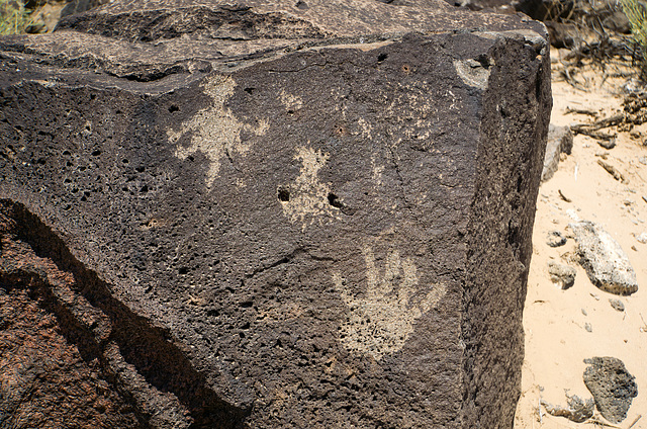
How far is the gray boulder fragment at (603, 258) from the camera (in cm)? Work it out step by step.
Opposite edges: (579, 220), (625, 295)
Actual span ≈ 36.5 cm
Span in the image = sqrt((625 - 579)^2 + (295 - 220)^2) = 88 px
Focal length ≈ 540 px
Depth = focal length * actual span / span in the image = 540 * 36.5 / 88 = 224.0 cm
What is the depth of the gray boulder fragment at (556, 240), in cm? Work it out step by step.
Opposite edges: (546, 239), (566, 239)
Actual span ≈ 8.9 cm
Span in the image = 566 - 546 = 20 px
Depth = focal length * actual span / span in the image = 540 * 8.9 / 20 = 240.3 cm
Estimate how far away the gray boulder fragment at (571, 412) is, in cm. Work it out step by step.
Opposite edges: (541, 402), (593, 412)
Actual span ≈ 18.1 cm
Span in the image = sqrt((593 - 541)^2 + (412 - 402)^2) = 53 px
Depth = focal length * actual span / span in the image = 540 * 18.1 / 53 = 184.4 cm
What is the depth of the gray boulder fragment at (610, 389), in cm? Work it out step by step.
Opposite edges: (588, 358), (620, 422)
Actual span ≈ 24.7 cm
Span in the image = sqrt((620 - 588)^2 + (422 - 358)^2) = 72 px
Depth = focal length * actual span / span in the image = 540 * 24.7 / 72 = 185.2 cm
